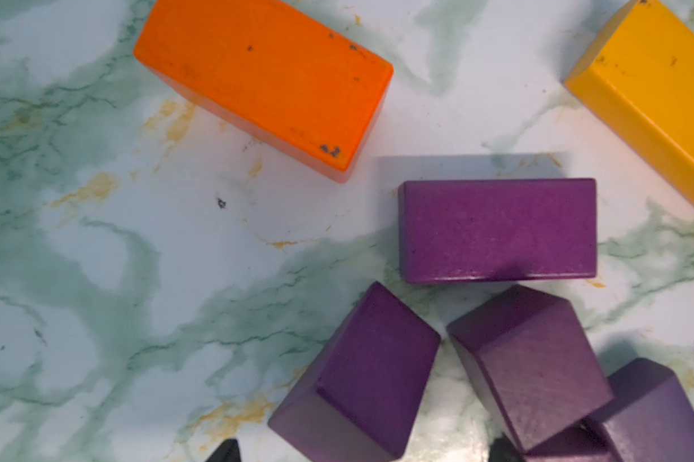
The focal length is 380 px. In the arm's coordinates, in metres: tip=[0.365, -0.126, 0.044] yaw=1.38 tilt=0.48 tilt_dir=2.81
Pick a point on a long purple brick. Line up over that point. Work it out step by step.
Long purple brick: pixel (525, 351)
Spot straight below the gripper: (356, 446)
Error right in the image: about 0.045 m
Error up in the image: about 0.023 m
Image right, in the arm's axes = (cos(yaw), sin(yaw)) = (cos(1.38), sin(1.38)) = (0.190, 0.982)
Image up, in the arm's axes = (-sin(yaw), cos(yaw)) = (-0.982, 0.190)
Move = error right * image right + error up * image up = 0.045 * (0.190, 0.982) + 0.023 * (-0.982, 0.190) = (-0.014, 0.049) m
Goal = tip + move = (0.365, -0.126) + (-0.014, 0.049) = (0.351, -0.077) m
Length of the move = sqrt((-0.014)^2 + 0.049^2) = 0.051 m
Lined up to begin with (within 0.02 m)? 0.051 >= 0.02, so no
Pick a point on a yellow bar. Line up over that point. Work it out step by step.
Yellow bar: pixel (649, 76)
Spot straight below the gripper: (356, 446)
Error right in the image: about 0.091 m
Error up in the image: about 0.099 m
Image right, in the arm's axes = (cos(yaw), sin(yaw)) = (cos(1.38), sin(1.38)) = (0.190, 0.982)
Image up, in the arm's axes = (-sin(yaw), cos(yaw)) = (-0.982, 0.190)
Move = error right * image right + error up * image up = 0.091 * (0.190, 0.982) + 0.099 * (-0.982, 0.190) = (-0.080, 0.108) m
Goal = tip + move = (0.365, -0.126) + (-0.080, 0.108) = (0.285, -0.018) m
Length of the move = sqrt((-0.080)^2 + 0.108^2) = 0.134 m
Lined up to begin with (within 0.02 m)? 0.134 >= 0.02, so no
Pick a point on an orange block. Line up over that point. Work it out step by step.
Orange block: pixel (243, 56)
Spot straight below the gripper: (356, 446)
Error right in the image: about -0.028 m
Error up in the image: about 0.094 m
Image right, in the arm's axes = (cos(yaw), sin(yaw)) = (cos(1.38), sin(1.38)) = (0.190, 0.982)
Image up, in the arm's axes = (-sin(yaw), cos(yaw)) = (-0.982, 0.190)
Move = error right * image right + error up * image up = -0.028 * (0.190, 0.982) + 0.094 * (-0.982, 0.190) = (-0.098, -0.010) m
Goal = tip + move = (0.365, -0.126) + (-0.098, -0.010) = (0.267, -0.136) m
Length of the move = sqrt((-0.098)^2 + (-0.010)^2) = 0.099 m
Lined up to begin with (within 0.02 m)? 0.099 >= 0.02, so no
